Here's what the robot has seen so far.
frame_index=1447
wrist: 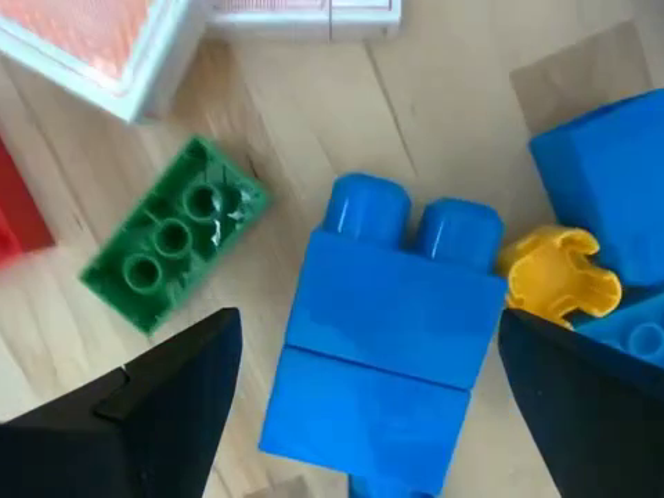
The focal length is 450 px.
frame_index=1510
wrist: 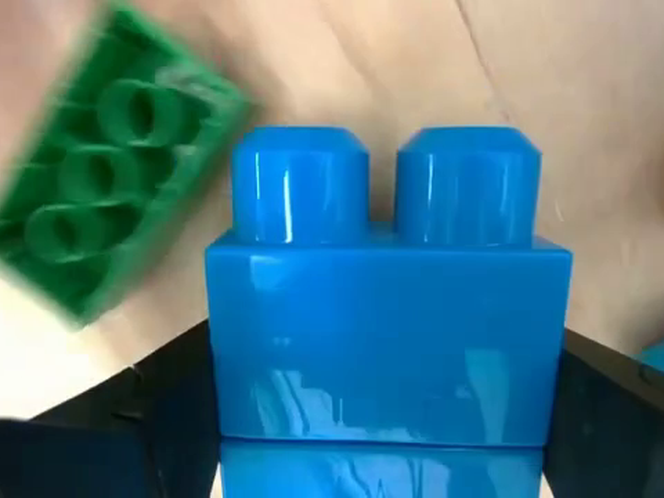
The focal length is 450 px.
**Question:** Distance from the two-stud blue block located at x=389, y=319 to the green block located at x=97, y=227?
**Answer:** 0.068 m

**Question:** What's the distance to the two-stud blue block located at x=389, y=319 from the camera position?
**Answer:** 0.076 m

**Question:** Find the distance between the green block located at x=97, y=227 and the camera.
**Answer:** 0.099 m

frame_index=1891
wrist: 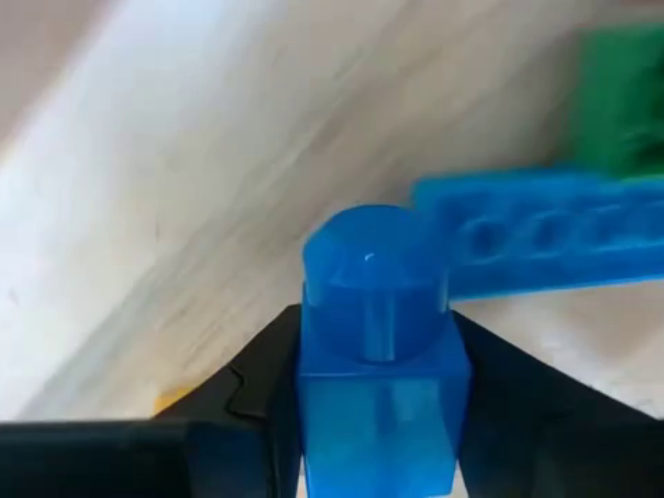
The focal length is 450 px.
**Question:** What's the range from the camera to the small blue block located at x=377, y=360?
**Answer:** 0.076 m

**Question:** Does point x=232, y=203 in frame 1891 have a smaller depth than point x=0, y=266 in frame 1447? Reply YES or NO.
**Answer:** YES

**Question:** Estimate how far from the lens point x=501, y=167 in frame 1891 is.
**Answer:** 0.115 m

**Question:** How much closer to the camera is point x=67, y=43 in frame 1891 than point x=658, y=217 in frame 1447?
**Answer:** 0.039 m

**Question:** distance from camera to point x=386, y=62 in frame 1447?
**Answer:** 0.157 m

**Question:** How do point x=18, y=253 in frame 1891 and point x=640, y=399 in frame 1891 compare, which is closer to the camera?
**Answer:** point x=18, y=253 in frame 1891

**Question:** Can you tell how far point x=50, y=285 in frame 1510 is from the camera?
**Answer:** 0.101 m

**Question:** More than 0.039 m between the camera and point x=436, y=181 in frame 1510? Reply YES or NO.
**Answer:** YES

